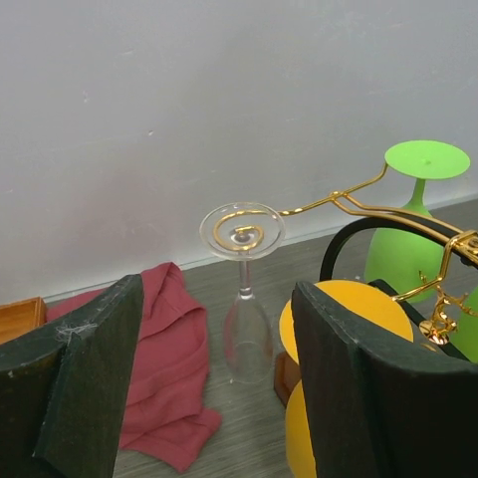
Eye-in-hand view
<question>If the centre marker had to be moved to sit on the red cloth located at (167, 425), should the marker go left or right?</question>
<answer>left</answer>
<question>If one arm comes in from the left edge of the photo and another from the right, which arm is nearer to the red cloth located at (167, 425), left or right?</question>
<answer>left</answer>
